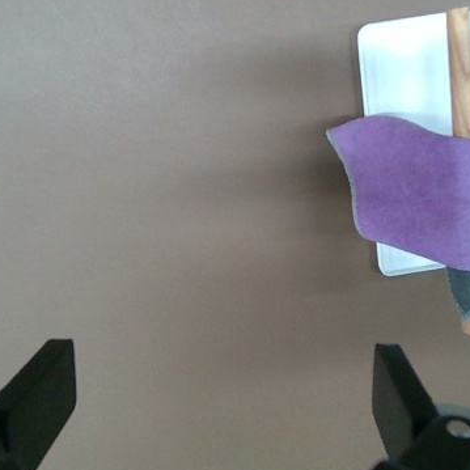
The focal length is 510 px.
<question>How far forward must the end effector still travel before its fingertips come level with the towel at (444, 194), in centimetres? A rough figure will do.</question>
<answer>About 20cm.</answer>
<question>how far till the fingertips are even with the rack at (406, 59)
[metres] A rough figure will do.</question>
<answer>Approximately 0.30m.</answer>
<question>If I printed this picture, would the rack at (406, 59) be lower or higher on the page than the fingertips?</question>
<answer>The rack at (406, 59) is higher in the picture.</answer>
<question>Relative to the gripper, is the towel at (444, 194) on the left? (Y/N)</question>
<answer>N</answer>
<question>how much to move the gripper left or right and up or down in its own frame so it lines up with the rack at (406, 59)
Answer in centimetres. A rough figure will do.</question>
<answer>To line the gripper up with the rack at (406, 59) in its own frame, it should move 14cm to the right and 15cm up.</answer>
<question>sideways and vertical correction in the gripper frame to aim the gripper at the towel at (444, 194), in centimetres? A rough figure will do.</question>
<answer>The alignment correction needed for the towel at (444, 194) in the end effector's frame is 14cm to the right and 4cm up.</answer>
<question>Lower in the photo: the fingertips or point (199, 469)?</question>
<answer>In the photo, point (199, 469) appears lower than the fingertips.</answer>
